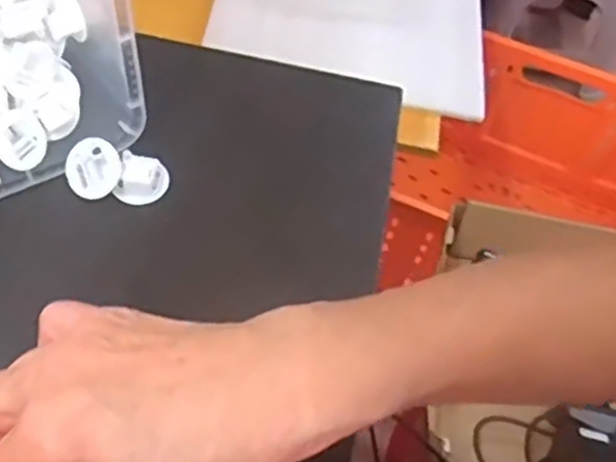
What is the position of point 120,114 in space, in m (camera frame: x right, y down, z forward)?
(-0.110, -0.067, 0.424)

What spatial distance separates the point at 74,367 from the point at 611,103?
1162mm

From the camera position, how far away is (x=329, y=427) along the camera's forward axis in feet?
0.848

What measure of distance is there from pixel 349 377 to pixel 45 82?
259mm

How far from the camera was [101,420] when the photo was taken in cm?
24.5

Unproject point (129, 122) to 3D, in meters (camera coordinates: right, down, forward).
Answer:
(-0.104, -0.063, 0.426)

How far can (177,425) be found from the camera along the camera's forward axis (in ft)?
0.812

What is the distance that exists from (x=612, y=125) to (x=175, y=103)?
985 millimetres

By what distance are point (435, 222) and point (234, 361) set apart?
806 mm

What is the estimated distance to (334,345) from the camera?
0.268 m

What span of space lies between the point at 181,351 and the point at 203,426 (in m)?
0.029

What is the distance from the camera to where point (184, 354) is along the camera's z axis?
0.866ft

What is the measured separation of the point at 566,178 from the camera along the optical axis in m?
1.415

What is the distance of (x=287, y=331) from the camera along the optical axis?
0.270m

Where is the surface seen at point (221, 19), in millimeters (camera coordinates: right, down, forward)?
(-104, -251, 868)

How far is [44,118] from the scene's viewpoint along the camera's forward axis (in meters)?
0.403

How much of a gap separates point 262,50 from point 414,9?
19.1 cm

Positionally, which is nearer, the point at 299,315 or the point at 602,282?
the point at 299,315

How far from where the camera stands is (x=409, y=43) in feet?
2.858
